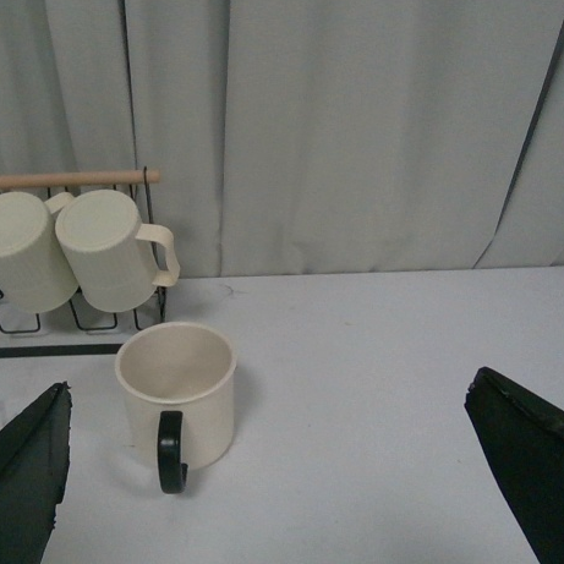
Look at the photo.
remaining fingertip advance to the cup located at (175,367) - 26.4 cm
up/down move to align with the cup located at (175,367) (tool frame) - Down: 22.2 cm
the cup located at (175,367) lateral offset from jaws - Left: 4.0 cm
